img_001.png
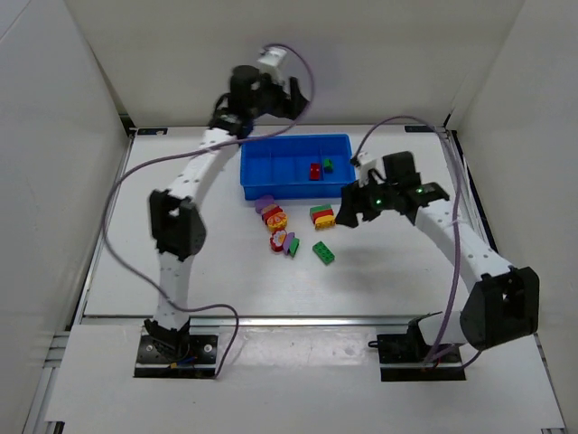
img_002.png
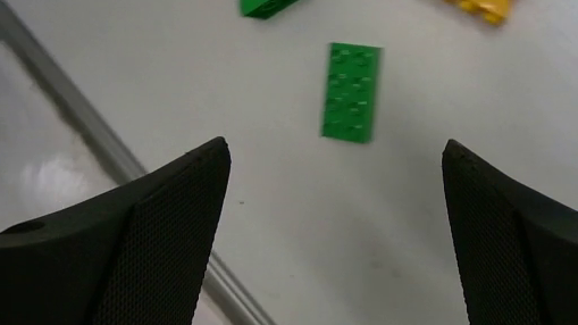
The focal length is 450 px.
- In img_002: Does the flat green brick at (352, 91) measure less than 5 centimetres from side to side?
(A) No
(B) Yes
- B
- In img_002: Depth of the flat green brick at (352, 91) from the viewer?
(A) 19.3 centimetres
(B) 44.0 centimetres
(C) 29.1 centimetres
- C
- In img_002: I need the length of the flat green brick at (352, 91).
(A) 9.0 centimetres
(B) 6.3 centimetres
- B
